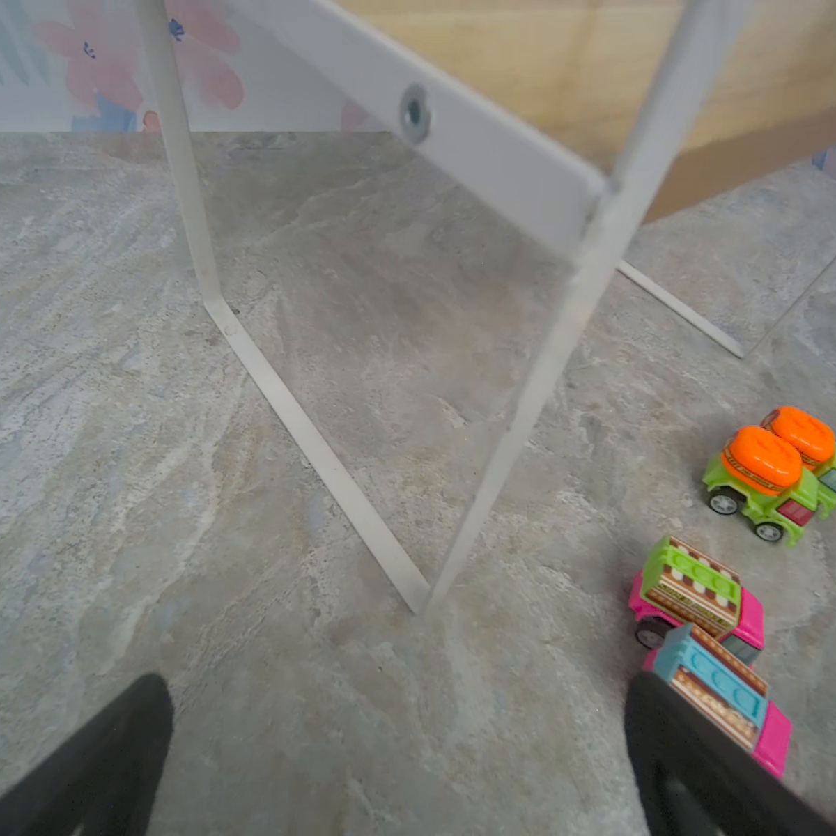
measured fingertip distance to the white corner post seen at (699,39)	10.5cm.
